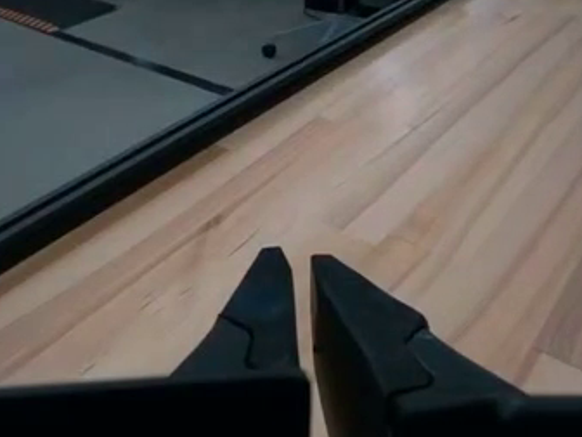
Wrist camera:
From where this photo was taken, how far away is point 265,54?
Estimated at 2.669 m.
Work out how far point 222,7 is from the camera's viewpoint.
I'd estimate 3.259 m.
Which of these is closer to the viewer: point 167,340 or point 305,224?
Point 167,340.
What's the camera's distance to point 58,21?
Roughly 3.201 m.
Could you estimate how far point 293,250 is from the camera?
Looks like 0.320 m.
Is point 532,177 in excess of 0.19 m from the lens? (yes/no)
yes
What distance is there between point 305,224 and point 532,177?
Close to 0.152 m.
